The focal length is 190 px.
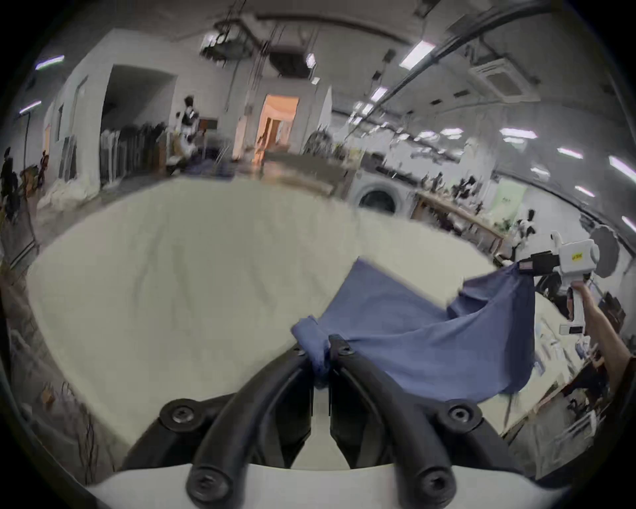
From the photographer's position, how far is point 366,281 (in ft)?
1.476

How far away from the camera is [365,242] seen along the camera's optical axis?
0.645 m

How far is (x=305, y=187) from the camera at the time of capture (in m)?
1.795

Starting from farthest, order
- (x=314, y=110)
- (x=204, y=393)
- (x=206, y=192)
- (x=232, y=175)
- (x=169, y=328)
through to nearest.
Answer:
(x=314, y=110)
(x=232, y=175)
(x=206, y=192)
(x=169, y=328)
(x=204, y=393)

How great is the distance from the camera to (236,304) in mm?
296

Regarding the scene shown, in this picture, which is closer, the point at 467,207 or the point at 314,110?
the point at 467,207

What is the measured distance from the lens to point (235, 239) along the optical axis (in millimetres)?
447

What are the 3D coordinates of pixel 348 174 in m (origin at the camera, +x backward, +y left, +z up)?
(-1.569, -0.269, 0.718)

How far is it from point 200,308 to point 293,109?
6916 millimetres

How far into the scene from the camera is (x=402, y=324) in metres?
0.354

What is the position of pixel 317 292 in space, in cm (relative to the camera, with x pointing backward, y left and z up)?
(-37.8, 0.2, -7.6)

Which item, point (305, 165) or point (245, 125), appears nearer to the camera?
point (305, 165)

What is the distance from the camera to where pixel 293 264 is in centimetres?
43.1

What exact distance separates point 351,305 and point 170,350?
0.327 m

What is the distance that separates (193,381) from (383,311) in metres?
0.363

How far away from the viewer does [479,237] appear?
3709 millimetres

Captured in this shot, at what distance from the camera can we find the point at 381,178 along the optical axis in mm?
1478

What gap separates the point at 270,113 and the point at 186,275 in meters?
7.085

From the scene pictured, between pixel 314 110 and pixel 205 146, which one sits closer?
pixel 205 146

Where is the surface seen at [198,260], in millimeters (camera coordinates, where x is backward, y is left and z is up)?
(-349, 255, -12)

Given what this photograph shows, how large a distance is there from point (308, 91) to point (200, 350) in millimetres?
7000

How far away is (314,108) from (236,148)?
284.7 centimetres

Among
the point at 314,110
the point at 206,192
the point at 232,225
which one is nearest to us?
the point at 232,225
